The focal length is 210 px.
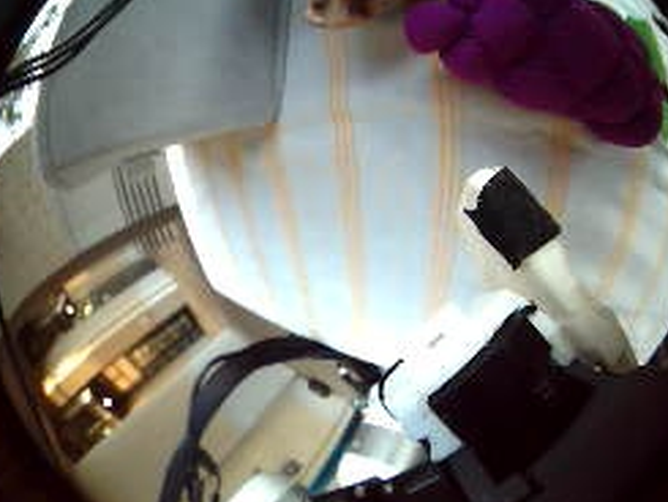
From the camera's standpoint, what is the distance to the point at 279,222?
0.192 meters

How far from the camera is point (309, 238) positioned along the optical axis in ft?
0.594

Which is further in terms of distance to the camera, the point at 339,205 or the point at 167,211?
the point at 167,211

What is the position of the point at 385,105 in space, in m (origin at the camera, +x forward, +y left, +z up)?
(0.096, -0.028, 0.081)

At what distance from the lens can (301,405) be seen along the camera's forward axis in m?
2.582

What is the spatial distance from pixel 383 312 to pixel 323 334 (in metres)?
0.106

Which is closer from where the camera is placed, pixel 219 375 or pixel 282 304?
pixel 219 375

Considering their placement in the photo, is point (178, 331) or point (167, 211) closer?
point (167, 211)

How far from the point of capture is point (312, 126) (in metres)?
0.127

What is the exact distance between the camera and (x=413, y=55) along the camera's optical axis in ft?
0.243

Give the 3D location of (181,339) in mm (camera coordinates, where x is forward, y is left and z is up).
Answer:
(4457, 3921, -2365)

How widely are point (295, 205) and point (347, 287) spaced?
3.34 inches

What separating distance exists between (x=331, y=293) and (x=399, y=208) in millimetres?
112

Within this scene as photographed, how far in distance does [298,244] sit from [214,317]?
5.075 m

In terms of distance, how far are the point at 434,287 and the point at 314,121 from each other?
0.144m

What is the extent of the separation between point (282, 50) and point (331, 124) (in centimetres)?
7.0

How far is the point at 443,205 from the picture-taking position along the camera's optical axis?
0.109 m

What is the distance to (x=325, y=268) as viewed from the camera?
0.620ft

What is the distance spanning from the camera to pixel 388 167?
11.5 cm

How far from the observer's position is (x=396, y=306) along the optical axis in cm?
16.7

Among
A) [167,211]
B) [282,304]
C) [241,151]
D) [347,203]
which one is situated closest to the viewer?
[347,203]

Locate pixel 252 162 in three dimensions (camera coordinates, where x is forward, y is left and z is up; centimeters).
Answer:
(17.4, 7.7, 8.0)

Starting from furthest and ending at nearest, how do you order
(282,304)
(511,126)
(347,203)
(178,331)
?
(178,331) > (282,304) > (347,203) > (511,126)
